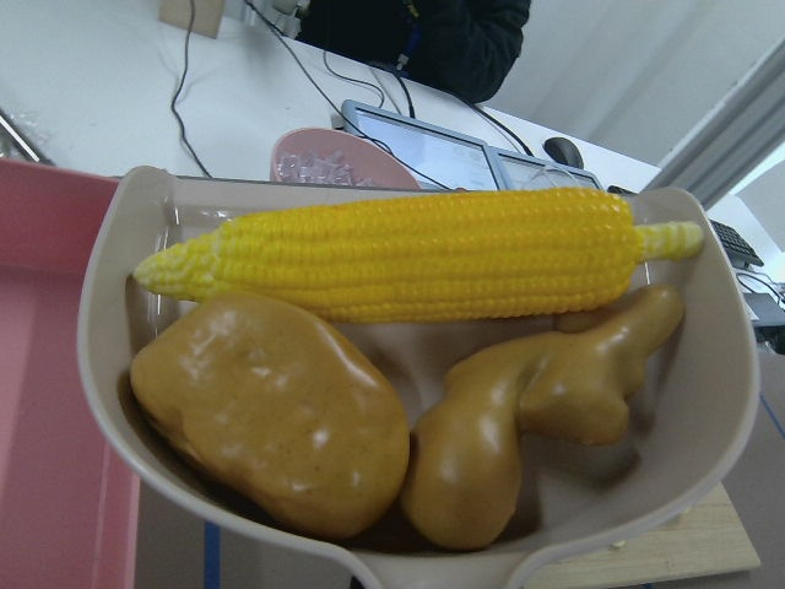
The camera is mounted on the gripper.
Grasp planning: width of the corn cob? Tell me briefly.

That'd be about 1.7 inches.

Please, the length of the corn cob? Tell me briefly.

Around 8.4 inches, longest side.

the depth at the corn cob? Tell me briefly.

The depth is 7.7 inches.

